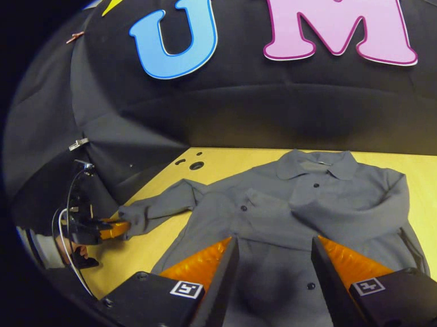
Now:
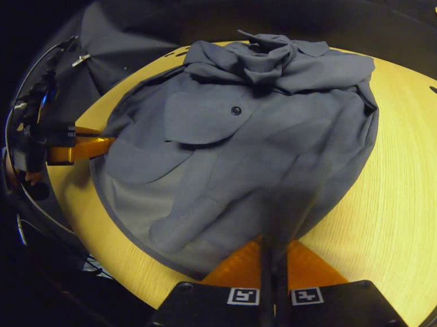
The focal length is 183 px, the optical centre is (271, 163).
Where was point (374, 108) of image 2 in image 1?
[424, 259]
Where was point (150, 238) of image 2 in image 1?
out of view
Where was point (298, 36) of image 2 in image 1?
[325, 144]
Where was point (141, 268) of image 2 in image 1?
out of view
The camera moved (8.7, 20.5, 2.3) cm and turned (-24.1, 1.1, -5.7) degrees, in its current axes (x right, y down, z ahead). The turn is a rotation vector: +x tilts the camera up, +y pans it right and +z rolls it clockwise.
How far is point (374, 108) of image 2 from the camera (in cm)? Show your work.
In image 1: (424, 259)
Lens distortion: too large to triangulate
Estimated depth ≈ 22.4 cm
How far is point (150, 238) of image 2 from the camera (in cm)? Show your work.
In image 1: out of view, so can't triangulate
Estimated depth ≈ 12.8 cm
